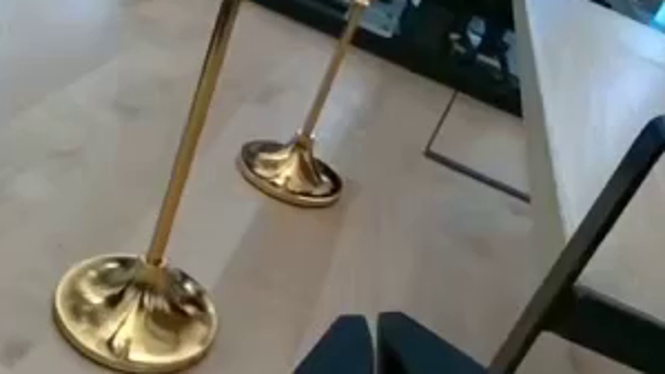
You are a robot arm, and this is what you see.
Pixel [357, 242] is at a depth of 40 cm.
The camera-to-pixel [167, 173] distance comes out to 38 cm.
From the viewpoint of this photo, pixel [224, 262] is 34 cm away.
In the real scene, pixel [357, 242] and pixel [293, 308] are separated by 8 cm, point to point.
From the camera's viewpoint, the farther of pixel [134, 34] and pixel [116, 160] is pixel [134, 34].
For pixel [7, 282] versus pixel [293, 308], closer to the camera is pixel [7, 282].
